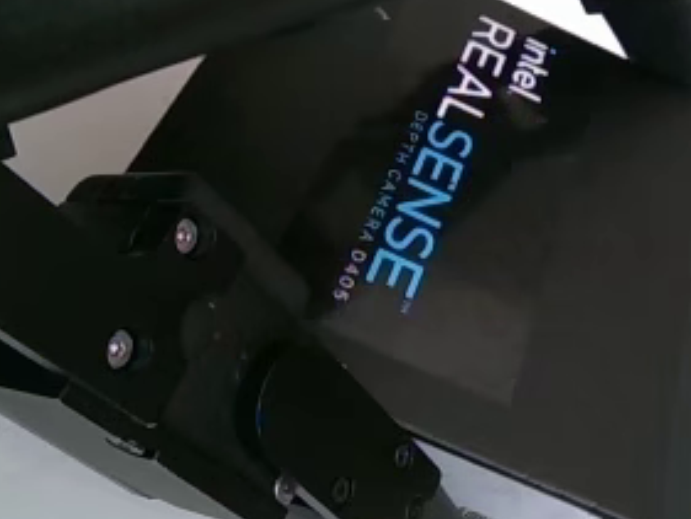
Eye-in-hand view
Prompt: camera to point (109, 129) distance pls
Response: 23.0 centimeters

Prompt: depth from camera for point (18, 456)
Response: 20.8 centimeters

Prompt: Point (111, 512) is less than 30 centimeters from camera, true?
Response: yes

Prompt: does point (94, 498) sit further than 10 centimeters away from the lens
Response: yes

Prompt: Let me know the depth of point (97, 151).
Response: 22.8 centimeters

